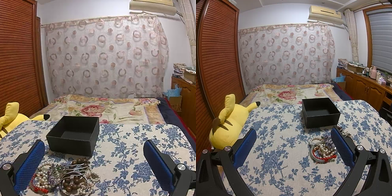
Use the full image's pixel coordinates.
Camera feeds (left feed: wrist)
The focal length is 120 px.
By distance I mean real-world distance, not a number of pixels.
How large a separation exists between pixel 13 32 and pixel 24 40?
206mm

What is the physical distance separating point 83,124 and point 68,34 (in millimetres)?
2146

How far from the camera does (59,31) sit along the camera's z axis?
79.82 inches

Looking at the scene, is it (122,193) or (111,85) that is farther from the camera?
(111,85)

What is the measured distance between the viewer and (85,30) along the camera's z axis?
6.510 ft

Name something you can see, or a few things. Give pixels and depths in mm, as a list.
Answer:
- open black box [74, 134]: 395 mm

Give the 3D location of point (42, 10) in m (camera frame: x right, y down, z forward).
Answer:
(-1.158, -1.918, 1.924)

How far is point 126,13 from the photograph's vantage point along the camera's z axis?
1785 millimetres

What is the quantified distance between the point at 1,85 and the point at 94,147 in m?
0.96

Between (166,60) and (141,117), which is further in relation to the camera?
(166,60)

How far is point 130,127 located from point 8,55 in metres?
1.14

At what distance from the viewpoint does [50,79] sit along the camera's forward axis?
2349mm

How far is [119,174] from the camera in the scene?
0.758ft

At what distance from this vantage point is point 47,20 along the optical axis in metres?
2.00

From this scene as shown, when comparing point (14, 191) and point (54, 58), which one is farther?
point (54, 58)

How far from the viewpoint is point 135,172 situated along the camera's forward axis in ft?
0.76

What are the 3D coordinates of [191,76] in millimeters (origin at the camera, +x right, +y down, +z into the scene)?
(1327, -337, 1321)

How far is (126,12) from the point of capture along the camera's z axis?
5.828ft
